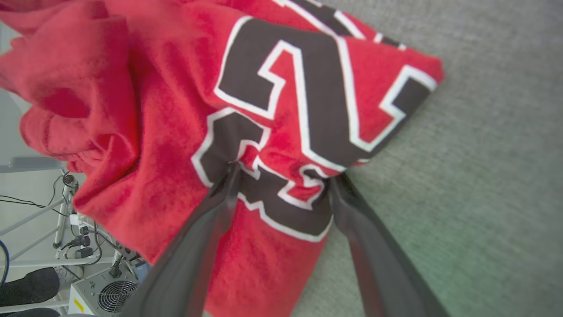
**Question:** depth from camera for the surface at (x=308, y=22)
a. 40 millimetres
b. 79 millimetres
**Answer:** b

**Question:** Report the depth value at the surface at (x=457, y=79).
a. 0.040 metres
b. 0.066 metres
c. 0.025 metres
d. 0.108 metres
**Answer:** b

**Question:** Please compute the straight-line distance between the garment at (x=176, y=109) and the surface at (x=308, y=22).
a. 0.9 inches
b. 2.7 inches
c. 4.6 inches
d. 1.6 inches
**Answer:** b

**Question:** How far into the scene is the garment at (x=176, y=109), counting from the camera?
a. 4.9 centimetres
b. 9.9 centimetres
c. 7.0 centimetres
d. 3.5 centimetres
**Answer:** b

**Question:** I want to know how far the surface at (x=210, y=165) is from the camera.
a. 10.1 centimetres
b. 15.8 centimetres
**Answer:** a

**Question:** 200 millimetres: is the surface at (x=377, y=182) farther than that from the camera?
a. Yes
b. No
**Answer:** b

